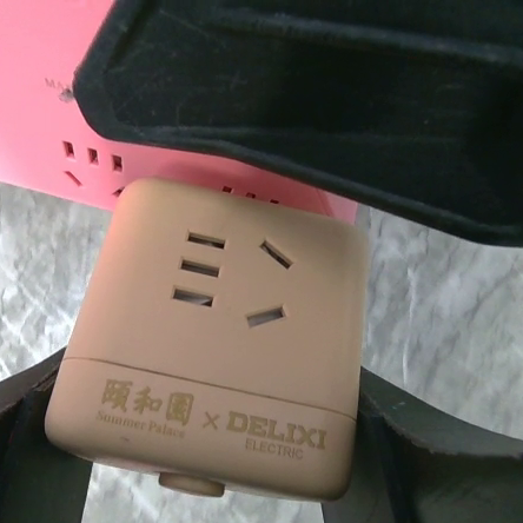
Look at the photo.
required jaw opening for the beige socket block near column 209, row 376: 5.9 centimetres
